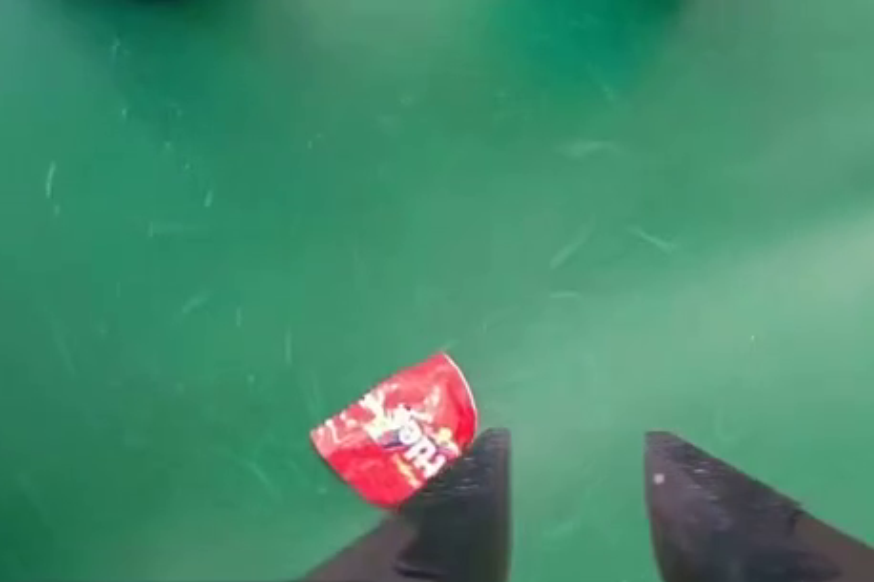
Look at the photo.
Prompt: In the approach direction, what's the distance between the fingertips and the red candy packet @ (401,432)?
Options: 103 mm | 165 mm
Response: 165 mm

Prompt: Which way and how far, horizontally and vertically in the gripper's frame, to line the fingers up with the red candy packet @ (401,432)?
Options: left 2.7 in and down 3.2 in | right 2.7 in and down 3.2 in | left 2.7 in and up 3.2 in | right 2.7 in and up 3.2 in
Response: left 2.7 in and down 3.2 in

